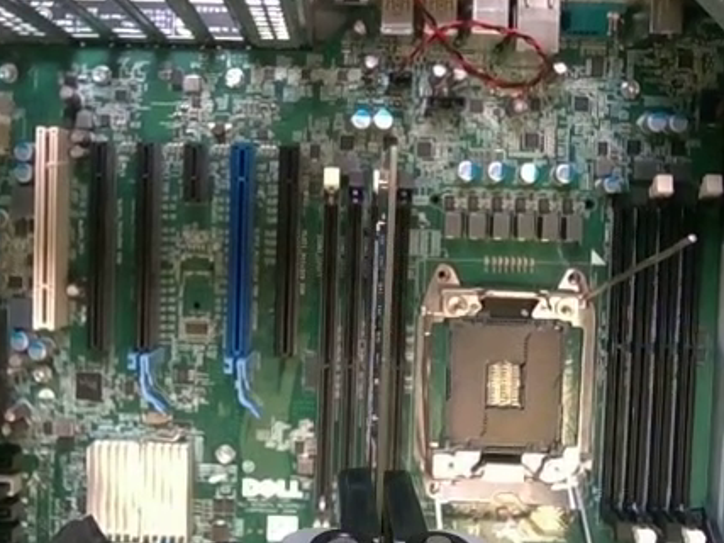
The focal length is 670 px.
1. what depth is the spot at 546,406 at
29.9 centimetres
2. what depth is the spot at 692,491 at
30.5 centimetres
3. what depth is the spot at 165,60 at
28.3 centimetres
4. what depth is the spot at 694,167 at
29.4 centimetres
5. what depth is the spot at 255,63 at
28.5 centimetres
